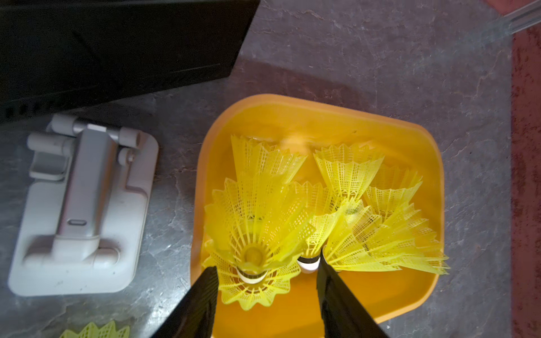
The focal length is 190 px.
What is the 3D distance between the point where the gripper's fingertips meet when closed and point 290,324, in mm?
81

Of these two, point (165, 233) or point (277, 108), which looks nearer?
point (277, 108)

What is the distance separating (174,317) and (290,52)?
0.225 metres

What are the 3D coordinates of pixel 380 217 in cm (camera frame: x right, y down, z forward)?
(11.3, 4.7, 19.1)

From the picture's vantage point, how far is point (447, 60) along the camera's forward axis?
324 millimetres

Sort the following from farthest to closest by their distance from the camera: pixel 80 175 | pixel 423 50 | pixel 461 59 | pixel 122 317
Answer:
pixel 461 59
pixel 423 50
pixel 122 317
pixel 80 175

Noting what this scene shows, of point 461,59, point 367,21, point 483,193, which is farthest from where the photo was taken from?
point 483,193

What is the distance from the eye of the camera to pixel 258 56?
19.2cm

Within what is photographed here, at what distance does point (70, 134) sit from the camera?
0.390 ft

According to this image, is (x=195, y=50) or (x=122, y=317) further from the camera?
(x=122, y=317)

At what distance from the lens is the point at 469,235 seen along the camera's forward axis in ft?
1.130

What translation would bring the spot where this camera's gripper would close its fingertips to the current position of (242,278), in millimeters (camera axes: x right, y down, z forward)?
(-15, 11, 17)

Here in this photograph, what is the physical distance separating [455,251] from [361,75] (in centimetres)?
33.0

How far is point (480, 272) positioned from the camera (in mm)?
358

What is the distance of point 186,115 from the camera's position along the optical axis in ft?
0.544

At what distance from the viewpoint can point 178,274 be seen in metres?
0.162

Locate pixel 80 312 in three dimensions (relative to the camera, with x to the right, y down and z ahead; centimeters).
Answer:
(-13.6, 9.9, 13.7)

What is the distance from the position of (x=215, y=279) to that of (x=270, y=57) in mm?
192

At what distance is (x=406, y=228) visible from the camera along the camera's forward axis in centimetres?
18.3

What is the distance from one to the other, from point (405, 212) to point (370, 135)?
3.21 inches

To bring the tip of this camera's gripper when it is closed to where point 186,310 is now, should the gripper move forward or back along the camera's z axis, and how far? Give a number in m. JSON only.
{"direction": "back", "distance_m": 0.029}

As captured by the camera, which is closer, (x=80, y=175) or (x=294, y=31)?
(x=80, y=175)

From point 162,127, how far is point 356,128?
0.171 meters

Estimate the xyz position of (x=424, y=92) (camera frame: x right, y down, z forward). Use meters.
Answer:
(0.246, -0.111, 0.298)

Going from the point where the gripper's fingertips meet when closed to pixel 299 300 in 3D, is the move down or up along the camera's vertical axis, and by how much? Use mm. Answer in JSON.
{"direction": "down", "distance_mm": 61}

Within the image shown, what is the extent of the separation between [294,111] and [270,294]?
0.114m

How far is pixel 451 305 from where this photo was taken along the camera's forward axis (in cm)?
32.0
